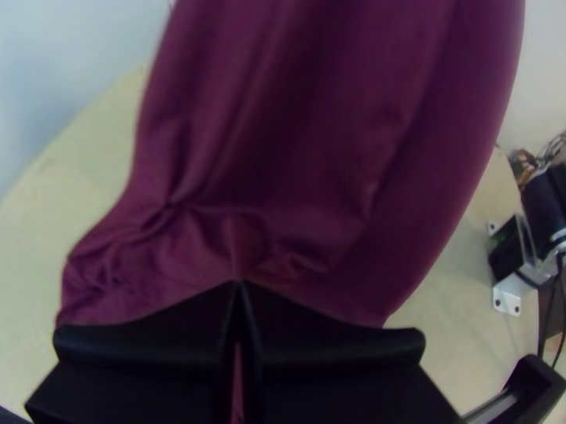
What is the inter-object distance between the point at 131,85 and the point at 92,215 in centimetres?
31.1

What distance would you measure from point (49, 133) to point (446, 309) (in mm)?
715

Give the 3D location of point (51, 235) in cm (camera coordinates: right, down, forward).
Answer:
(-26.5, 2.7, 22.8)

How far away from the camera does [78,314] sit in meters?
0.173

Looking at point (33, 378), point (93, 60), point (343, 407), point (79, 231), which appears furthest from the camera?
point (93, 60)

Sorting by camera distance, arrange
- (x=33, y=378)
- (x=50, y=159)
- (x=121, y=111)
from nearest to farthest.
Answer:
(x=33, y=378), (x=50, y=159), (x=121, y=111)

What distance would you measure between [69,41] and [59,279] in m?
0.511

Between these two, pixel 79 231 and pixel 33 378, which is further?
pixel 79 231

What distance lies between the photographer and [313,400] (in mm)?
37

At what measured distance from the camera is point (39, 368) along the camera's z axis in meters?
0.143

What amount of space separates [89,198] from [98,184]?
0.023 meters

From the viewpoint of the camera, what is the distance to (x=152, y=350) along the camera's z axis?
0.037m

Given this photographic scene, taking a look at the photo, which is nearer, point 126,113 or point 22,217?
point 22,217

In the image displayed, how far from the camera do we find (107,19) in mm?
418

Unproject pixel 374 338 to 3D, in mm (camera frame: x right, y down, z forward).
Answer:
(18, 23, 45)

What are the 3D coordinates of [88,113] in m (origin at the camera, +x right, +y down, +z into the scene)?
(-0.342, -0.184, 0.373)

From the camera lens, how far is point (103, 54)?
1.511ft

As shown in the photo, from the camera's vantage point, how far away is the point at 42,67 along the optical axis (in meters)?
0.315

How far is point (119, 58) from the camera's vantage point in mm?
517

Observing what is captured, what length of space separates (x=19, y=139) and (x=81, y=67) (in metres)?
0.217

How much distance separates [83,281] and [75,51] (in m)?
0.528

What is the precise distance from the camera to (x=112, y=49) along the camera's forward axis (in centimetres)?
47.9

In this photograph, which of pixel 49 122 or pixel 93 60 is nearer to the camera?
pixel 49 122
